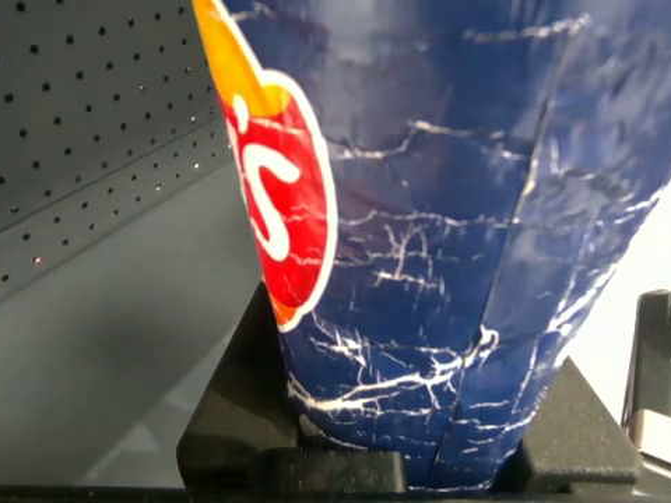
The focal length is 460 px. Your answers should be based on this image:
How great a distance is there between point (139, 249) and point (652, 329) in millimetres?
540

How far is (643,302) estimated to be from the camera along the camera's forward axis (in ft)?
1.75

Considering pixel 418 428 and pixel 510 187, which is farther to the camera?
pixel 418 428

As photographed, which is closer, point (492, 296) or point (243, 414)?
point (492, 296)

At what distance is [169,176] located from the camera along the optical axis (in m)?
0.44

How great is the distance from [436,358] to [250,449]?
33 mm

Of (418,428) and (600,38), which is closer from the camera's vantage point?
(600,38)

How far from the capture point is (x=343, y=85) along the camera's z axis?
38 mm

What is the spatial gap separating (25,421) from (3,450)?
0.060 feet

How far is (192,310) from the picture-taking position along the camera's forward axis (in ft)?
1.17

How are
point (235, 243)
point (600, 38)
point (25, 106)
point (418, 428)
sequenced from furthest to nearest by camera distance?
1. point (235, 243)
2. point (25, 106)
3. point (418, 428)
4. point (600, 38)

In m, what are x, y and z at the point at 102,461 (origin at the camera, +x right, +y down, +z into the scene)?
(-0.137, 0.124, 0.267)

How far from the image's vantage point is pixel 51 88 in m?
0.30

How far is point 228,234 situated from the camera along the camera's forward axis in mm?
430

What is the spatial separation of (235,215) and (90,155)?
14.0 cm

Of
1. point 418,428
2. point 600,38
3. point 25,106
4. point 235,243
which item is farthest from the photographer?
point 235,243

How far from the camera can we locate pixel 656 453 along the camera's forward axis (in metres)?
0.39

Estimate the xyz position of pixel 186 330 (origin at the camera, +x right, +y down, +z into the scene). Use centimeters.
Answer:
(-11.2, 5.9, 34.4)

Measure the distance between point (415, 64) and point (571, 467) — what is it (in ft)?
0.20

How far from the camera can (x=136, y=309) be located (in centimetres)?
34.8

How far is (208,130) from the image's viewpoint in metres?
0.47

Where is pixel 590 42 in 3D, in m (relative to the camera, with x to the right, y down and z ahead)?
(0.018, -0.015, 0.032)

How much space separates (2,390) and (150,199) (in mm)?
199
